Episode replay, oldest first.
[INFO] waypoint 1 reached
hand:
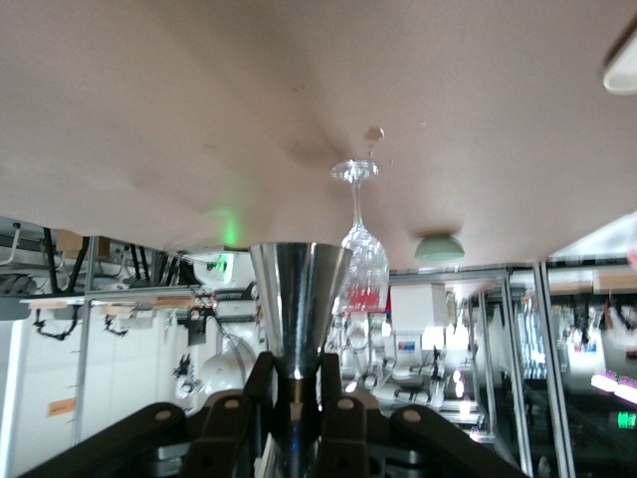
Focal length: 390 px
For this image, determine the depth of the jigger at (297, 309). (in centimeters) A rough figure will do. approximately 13 centimeters
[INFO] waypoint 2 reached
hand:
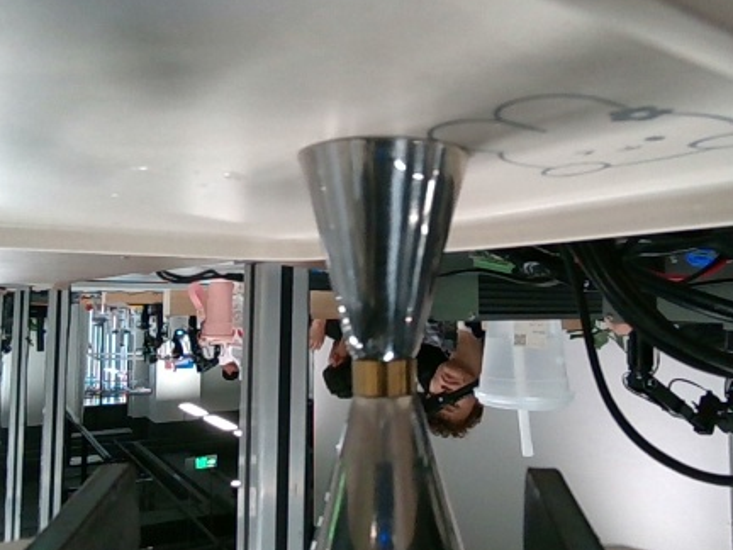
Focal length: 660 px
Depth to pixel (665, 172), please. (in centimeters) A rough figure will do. approximately 17 centimeters
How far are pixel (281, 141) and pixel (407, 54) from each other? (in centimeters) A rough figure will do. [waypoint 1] approximately 19 centimeters
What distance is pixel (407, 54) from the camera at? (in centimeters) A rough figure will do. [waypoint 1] approximately 31 centimeters
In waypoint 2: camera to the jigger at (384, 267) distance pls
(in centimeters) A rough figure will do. approximately 15 centimeters
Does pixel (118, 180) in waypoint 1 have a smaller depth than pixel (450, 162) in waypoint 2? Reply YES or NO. NO
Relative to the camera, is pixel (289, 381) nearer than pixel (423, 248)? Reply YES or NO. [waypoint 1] YES
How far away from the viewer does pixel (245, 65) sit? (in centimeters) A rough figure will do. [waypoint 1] approximately 32 centimeters
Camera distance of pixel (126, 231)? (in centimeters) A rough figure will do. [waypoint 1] approximately 86 centimeters
